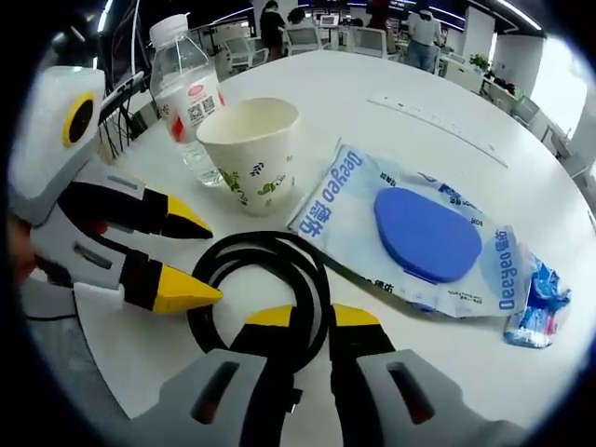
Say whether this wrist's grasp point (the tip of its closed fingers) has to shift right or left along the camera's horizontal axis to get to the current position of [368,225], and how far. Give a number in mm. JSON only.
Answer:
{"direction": "right", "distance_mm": 36}

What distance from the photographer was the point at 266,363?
0.05 m

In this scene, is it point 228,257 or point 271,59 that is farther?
point 271,59

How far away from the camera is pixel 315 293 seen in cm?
12.9

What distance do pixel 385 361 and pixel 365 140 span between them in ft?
0.77

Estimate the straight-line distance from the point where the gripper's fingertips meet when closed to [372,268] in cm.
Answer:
3.8

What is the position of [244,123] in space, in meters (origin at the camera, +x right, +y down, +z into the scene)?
(-0.053, -0.077, 0.141)

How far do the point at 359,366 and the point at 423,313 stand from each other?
9.5 cm

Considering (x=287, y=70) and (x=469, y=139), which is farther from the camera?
(x=287, y=70)

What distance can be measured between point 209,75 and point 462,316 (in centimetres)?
26.7

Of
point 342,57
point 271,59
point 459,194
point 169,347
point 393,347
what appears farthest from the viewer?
point 271,59

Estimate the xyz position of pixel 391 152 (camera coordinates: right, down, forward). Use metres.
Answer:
(0.100, -0.078, 0.213)

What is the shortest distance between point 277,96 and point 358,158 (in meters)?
0.26

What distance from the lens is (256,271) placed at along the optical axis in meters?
0.14

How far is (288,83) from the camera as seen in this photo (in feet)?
1.23

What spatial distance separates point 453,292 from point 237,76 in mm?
708

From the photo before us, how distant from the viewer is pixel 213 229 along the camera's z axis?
16.3cm

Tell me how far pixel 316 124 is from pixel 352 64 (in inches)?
18.36

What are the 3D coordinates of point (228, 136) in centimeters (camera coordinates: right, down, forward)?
(-6.5, -6.5, 13.8)

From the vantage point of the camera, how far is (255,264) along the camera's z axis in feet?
0.47

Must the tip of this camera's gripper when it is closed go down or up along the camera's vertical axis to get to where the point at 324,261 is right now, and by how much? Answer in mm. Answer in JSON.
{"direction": "up", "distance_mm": 23}

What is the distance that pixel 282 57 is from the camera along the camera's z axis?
2302mm

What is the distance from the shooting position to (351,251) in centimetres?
13.7

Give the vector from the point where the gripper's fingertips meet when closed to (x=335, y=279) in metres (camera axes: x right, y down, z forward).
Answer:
(0.008, -0.010, 0.007)

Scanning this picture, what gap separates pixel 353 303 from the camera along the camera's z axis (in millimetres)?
124

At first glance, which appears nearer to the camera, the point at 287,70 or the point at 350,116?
the point at 350,116

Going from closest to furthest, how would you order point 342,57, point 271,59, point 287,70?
1. point 287,70
2. point 342,57
3. point 271,59
